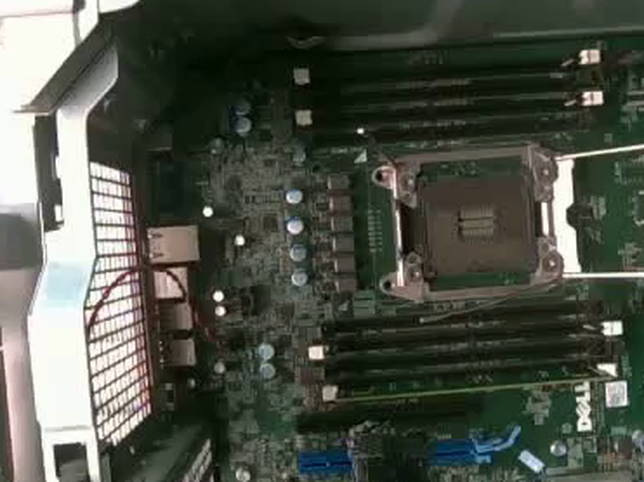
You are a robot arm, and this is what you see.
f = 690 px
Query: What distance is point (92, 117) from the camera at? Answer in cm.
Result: 22.5 cm
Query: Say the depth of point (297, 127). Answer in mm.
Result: 347 mm
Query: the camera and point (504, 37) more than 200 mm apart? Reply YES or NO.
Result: YES
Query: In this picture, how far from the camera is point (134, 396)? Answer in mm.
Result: 296 mm
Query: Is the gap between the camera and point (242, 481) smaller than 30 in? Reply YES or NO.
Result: YES
